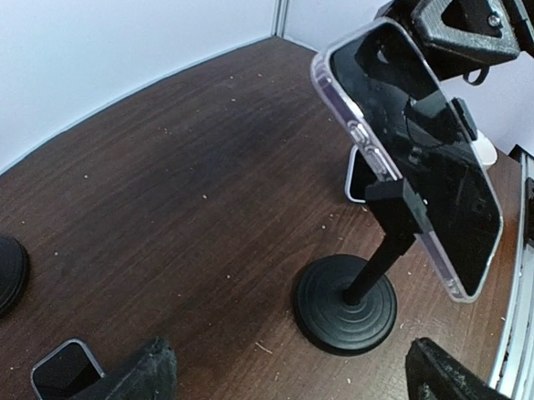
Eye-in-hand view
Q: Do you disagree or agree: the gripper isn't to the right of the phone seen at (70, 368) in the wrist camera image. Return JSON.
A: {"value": "disagree"}
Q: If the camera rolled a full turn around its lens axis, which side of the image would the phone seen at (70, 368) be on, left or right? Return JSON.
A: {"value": "left"}
